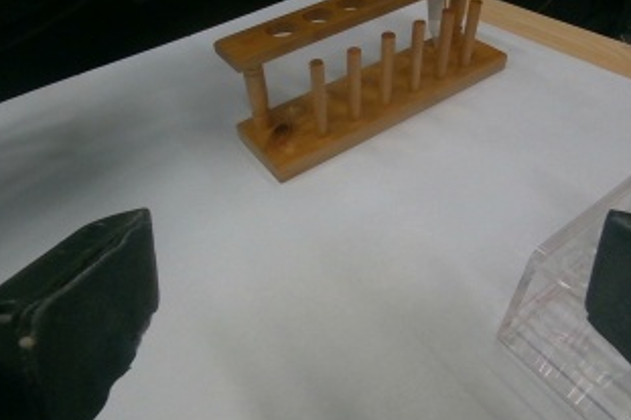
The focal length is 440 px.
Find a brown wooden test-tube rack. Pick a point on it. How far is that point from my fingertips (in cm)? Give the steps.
Where the fingertips would meet: at (360, 234), depth ≈ 11.2 cm
Brown wooden test-tube rack: at (299, 132), depth ≈ 33.3 cm
Forward = object depth − fingertip depth = 33.3 − 11.2 = 22.1 cm
Right of the fingertips ≈ -2.8 cm
Down from the fingertips ≈ -6.0 cm
Straight-line distance = √(forward² + right² + down²) = √(22.1² + (-2.8)² + (-6.0)²) = 23.1 cm
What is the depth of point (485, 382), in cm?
21.3
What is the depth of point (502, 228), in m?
0.28
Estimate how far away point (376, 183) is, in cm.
31.1
